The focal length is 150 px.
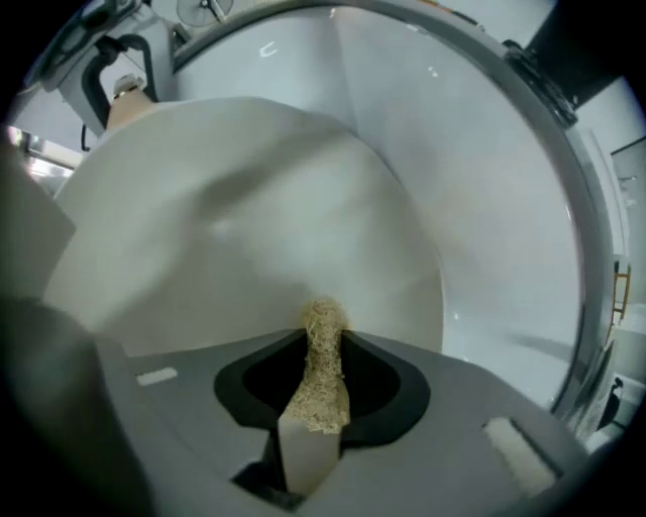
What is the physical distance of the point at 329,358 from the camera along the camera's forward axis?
0.275 feet
